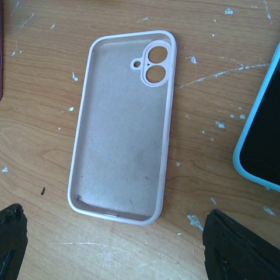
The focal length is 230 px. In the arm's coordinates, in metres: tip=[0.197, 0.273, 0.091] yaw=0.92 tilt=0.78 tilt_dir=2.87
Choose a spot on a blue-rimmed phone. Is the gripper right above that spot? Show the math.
Blue-rimmed phone: at (273, 135)
Going straight down, the gripper lands at: (153, 205)
Offset right in the picture ≈ 0.080 m
Offset up in the picture ≈ 0.045 m
Picture right, in the arm's axes = (cos(yaw), sin(yaw)) = (cos(0.92), sin(0.92)) = (0.606, 0.796)
Picture up, in the arm's axes = (-sin(yaw), cos(yaw)) = (-0.796, 0.606)
Move = offset right * picture right + offset up * picture up = 0.080 * (0.606, 0.796) + 0.045 * (-0.796, 0.606) = (0.013, 0.091) m
Goal = tip + move = (0.197, 0.273) + (0.013, 0.091) = (0.210, 0.364) m
Length of the move = sqrt(0.013^2 + 0.091^2) = 0.092 m
Lined up (within 0.02 m)? 0.092 >= 0.02, so no
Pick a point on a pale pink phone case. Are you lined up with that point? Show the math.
Pale pink phone case: at (122, 128)
Going straight down, the gripper lands at: (153, 205)
Offset right in the picture ≈ -0.022 m
Offset up in the picture ≈ 0.061 m
Picture right, in the arm's axes = (cos(yaw), sin(yaw)) = (cos(0.92), sin(0.92)) = (0.606, 0.796)
Picture up, in the arm's axes = (-sin(yaw), cos(yaw)) = (-0.796, 0.606)
Move = offset right * picture right + offset up * picture up = -0.022 * (0.606, 0.796) + 0.061 * (-0.796, 0.606) = (-0.062, 0.019) m
Goal = tip + move = (0.197, 0.273) + (-0.062, 0.019) = (0.135, 0.292) m
Length of the move = sqrt((-0.062)^2 + 0.019^2) = 0.065 m
Lined up (within 0.02 m)? 0.065 >= 0.02, so no
